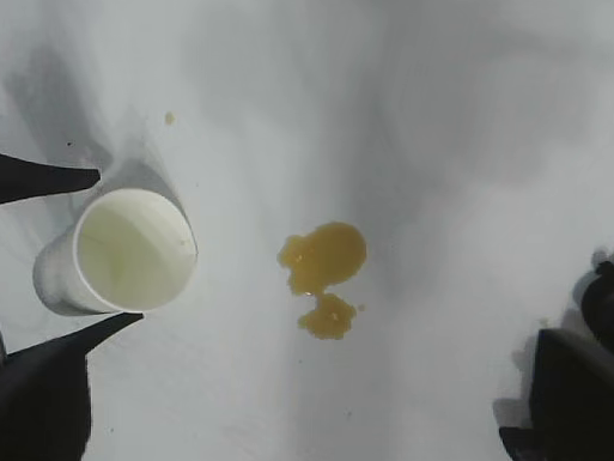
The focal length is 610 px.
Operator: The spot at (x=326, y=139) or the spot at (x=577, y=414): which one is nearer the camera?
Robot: The spot at (x=577, y=414).
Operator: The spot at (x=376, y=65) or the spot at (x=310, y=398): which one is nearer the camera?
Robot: The spot at (x=376, y=65).
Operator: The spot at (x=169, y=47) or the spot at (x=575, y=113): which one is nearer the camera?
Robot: The spot at (x=575, y=113).
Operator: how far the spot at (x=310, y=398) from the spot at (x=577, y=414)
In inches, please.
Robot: 9.2 inches.
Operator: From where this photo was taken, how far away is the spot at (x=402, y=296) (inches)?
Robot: 11.5 inches.
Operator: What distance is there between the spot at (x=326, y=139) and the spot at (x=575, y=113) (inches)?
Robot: 4.4 inches.
